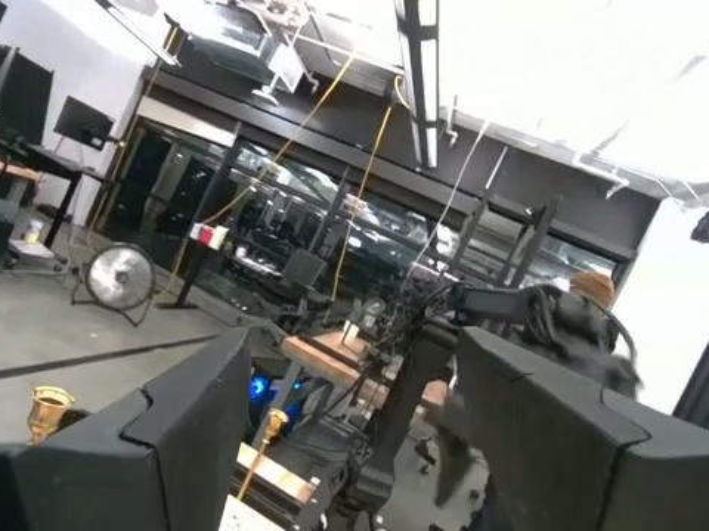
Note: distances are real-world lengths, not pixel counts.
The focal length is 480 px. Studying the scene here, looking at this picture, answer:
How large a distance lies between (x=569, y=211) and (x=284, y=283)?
2.78 meters

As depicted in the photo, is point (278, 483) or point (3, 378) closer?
point (278, 483)

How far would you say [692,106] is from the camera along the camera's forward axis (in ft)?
10.84

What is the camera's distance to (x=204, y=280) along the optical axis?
523.3 cm

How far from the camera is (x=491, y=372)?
9.0 centimetres

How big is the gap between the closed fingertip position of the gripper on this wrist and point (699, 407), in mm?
762

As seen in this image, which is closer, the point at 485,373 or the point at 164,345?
the point at 485,373

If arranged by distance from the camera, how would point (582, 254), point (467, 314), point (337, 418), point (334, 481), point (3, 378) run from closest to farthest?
1. point (467, 314)
2. point (334, 481)
3. point (3, 378)
4. point (337, 418)
5. point (582, 254)

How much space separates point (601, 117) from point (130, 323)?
13.415 ft

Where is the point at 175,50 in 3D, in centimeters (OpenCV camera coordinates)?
(-203.5, -243.6, 525.0)

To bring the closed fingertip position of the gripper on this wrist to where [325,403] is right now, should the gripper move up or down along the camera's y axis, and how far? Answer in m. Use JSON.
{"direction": "down", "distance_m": 0.883}

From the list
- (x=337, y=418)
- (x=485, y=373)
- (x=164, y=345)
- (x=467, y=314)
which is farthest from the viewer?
(x=164, y=345)

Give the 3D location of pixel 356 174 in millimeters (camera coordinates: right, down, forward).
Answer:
(11, -935, 4964)

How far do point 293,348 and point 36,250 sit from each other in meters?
3.23

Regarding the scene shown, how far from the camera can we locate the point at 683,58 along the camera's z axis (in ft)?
9.61

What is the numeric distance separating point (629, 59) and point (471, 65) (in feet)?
3.48

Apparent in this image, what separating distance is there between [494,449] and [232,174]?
5278mm

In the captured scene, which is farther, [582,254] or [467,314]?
[582,254]

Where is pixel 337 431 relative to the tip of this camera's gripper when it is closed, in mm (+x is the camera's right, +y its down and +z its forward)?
(-116, 1057, 2978)

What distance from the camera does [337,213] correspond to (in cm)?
493.6

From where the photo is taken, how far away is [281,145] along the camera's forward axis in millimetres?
5098

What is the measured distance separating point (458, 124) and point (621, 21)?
6.407ft

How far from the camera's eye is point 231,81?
521.9cm

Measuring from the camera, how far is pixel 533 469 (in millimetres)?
78

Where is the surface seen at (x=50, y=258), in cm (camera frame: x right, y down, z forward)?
(-272.9, -6.1, 405.5)

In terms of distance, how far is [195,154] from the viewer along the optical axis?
513.5 cm

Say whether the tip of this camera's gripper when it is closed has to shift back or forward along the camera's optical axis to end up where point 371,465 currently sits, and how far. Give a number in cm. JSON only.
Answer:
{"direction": "forward", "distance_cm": 65.0}
